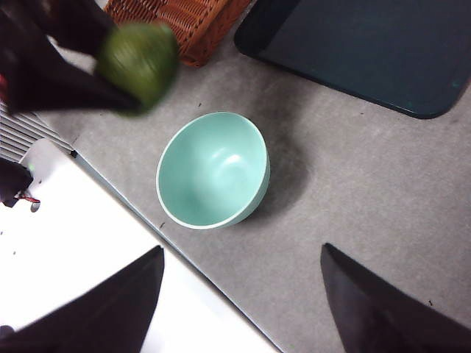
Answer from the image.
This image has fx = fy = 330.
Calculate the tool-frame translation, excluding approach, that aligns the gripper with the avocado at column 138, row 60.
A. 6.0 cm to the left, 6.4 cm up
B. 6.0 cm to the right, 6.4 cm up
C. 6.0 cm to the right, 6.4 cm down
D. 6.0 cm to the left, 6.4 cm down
A.
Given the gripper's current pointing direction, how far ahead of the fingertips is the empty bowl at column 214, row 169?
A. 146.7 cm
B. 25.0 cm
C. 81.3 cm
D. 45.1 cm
B.
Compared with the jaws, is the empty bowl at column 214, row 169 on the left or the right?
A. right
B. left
B.
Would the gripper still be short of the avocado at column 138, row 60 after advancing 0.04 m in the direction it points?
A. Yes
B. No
A.
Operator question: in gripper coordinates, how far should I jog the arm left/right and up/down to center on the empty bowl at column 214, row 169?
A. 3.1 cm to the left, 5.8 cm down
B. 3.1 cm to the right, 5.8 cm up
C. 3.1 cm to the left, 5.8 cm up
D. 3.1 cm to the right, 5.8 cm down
A.
